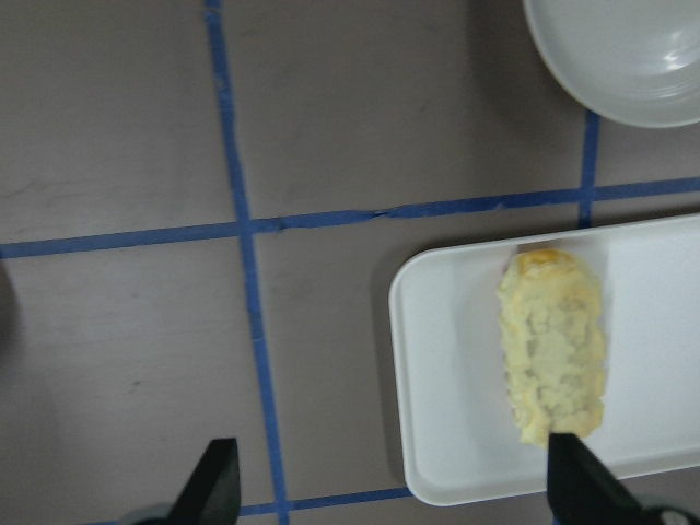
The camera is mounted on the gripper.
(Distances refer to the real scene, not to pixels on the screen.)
The segment joining the point at <677, 150> and the point at <182, 190> has a length of 0.34 m.
The point at <66, 141> and the point at <90, 352> are 0.15 m apart.
The distance between the camera and the point at <66, 141> comes out to 0.32 m.
The distance between the camera and the point at <182, 190> comes out to 0.33 m.
